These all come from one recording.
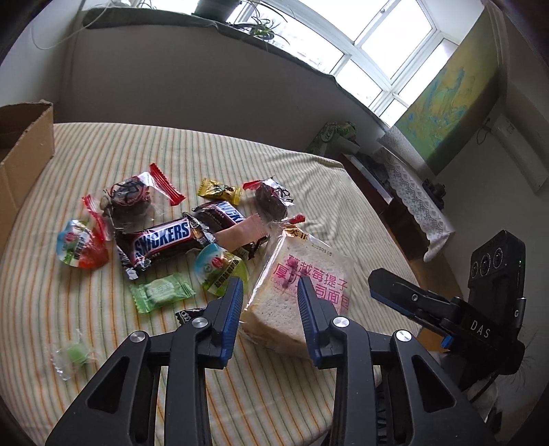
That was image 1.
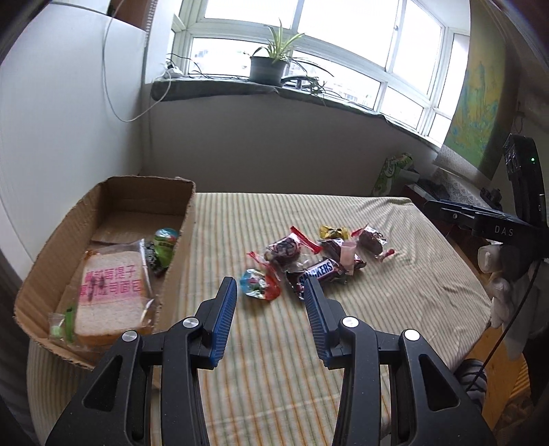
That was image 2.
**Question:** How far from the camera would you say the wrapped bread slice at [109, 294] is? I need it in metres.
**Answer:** That's 0.150 m.

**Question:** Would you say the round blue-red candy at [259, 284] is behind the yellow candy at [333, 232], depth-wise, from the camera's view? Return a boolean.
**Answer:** false

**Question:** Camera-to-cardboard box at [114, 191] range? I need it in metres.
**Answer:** It's roughly 0.268 m from the lens.

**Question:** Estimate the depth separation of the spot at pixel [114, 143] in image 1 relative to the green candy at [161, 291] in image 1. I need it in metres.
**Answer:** Around 0.058 m, I think.

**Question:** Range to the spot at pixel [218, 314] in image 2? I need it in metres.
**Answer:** 0.083 m from the camera.

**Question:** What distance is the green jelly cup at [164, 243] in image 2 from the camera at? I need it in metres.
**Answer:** The green jelly cup at [164, 243] in image 2 sits about 0.229 m away.

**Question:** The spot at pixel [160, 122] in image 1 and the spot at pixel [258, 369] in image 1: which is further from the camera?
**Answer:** It would be the spot at pixel [160, 122] in image 1.

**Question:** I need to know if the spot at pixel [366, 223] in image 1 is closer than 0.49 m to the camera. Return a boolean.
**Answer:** true

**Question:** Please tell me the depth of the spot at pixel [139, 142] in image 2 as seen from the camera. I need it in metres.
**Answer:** Around 0.606 m.

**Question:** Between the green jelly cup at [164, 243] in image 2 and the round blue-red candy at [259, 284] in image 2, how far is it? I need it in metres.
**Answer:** I get 0.122 m.

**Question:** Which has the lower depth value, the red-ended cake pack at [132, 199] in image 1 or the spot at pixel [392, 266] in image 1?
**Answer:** That would be the red-ended cake pack at [132, 199] in image 1.

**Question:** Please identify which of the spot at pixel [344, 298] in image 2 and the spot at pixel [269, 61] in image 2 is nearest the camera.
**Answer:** The closer one is the spot at pixel [344, 298] in image 2.

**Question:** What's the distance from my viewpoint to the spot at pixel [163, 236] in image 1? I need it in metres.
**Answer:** Around 0.150 m.

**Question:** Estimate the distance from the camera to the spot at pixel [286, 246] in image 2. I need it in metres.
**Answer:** It's about 0.269 m away.

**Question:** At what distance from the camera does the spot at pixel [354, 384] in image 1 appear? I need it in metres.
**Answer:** The camera is 0.046 m from the spot at pixel [354, 384] in image 1.

